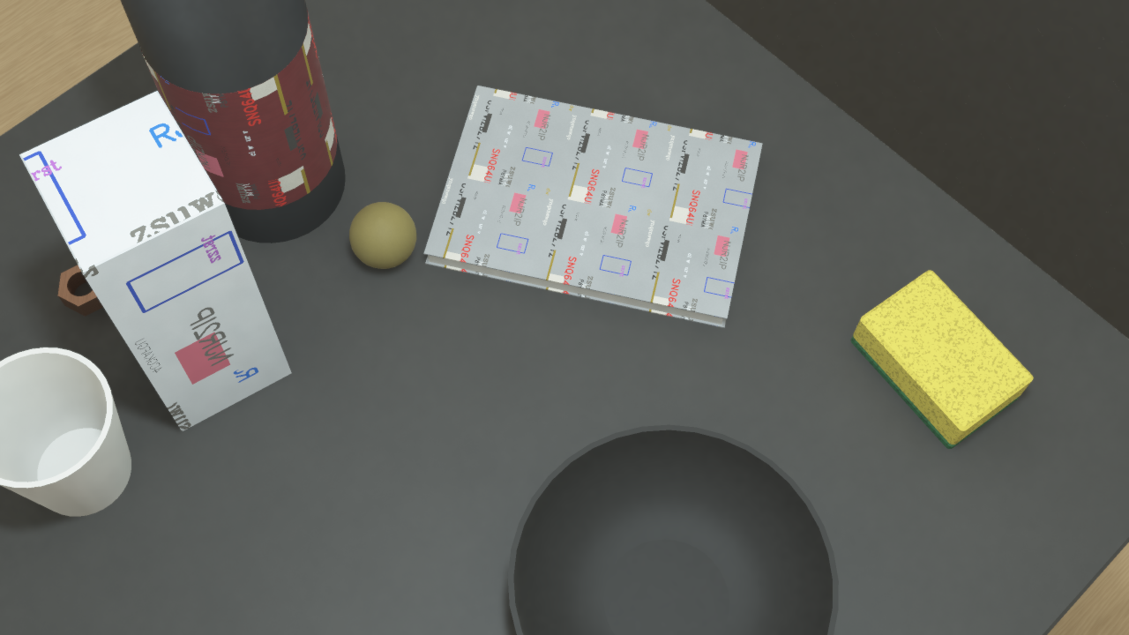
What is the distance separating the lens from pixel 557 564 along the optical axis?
2.440 feet

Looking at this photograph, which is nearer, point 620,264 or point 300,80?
point 300,80

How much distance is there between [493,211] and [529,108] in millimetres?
78

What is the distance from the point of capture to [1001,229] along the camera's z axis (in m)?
1.301

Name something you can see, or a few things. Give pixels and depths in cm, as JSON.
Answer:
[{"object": "book", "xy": [596, 205], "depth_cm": 84.4}, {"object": "box", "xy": [160, 257], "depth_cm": 63.9}]

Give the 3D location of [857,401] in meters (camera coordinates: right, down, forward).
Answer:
(0.170, 0.049, 0.804)

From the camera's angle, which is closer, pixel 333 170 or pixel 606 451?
pixel 606 451

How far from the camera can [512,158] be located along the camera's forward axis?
0.858 meters

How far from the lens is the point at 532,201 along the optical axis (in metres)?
0.844

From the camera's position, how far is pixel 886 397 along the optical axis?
80.5cm

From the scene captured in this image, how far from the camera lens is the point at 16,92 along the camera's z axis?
185.4 cm

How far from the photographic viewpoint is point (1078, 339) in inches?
32.42

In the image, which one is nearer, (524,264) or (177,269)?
(177,269)

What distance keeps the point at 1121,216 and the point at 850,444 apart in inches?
19.93

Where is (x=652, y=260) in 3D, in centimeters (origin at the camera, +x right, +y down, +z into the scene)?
(5.2, -3.4, 82.7)

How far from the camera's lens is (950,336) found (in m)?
0.789

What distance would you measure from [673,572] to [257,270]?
30.7 cm

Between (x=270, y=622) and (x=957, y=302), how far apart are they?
0.424 metres
